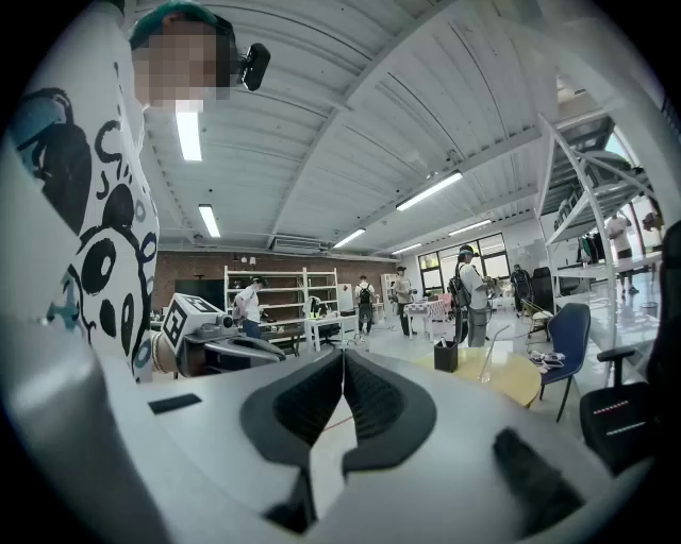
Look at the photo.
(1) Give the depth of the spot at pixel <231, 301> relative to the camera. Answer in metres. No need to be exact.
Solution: Roughly 3.6 metres
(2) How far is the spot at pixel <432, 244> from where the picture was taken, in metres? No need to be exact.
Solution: Roughly 5.0 metres
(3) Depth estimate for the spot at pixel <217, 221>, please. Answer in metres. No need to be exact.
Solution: Roughly 3.1 metres
